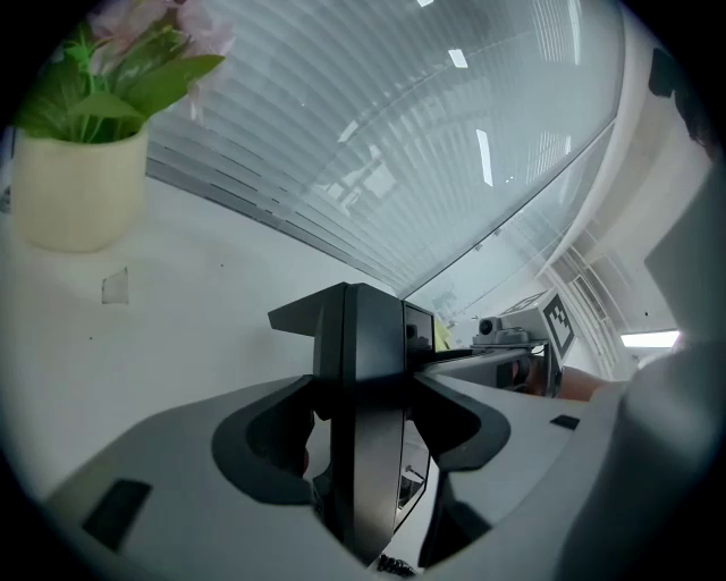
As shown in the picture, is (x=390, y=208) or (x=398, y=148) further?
(x=390, y=208)

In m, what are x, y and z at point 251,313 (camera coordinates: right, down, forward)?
(-0.124, 0.025, 0.169)

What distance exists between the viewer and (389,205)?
1.135 feet

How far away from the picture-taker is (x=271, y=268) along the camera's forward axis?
0.226 meters

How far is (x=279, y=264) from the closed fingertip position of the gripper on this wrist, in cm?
21.1

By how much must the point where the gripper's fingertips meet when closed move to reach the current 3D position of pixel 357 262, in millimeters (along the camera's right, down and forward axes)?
(-23, -133, 357)

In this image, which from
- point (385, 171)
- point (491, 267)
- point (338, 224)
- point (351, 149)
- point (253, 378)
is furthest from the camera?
point (491, 267)

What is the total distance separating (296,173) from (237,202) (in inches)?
4.09

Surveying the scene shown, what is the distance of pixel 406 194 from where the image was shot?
33.4 cm

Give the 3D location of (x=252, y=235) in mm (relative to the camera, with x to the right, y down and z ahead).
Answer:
(-164, -83, 221)

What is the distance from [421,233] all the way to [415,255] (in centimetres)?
9.8

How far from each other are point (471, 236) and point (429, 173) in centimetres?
35.6

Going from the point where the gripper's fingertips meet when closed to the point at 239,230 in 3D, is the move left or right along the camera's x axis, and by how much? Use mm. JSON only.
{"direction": "left", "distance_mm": 183}

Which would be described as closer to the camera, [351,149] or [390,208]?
[351,149]

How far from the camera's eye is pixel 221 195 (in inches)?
7.59

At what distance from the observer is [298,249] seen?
11.67 inches

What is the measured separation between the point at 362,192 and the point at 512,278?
1.841 metres

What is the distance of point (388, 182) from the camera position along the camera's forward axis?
0.297 metres

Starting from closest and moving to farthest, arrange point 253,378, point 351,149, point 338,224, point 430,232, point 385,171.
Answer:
point 253,378, point 351,149, point 385,171, point 338,224, point 430,232

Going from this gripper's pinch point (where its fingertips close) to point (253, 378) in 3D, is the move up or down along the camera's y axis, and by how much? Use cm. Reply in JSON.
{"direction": "down", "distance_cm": 3.3}

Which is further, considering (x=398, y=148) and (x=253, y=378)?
(x=398, y=148)

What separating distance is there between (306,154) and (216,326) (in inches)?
10.02

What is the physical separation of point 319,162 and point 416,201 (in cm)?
23.4

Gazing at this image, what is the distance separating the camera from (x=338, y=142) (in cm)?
20.9

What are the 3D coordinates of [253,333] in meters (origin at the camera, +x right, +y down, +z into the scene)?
(-0.118, 0.045, 0.163)

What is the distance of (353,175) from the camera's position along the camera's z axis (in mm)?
264

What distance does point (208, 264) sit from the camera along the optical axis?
0.478 feet
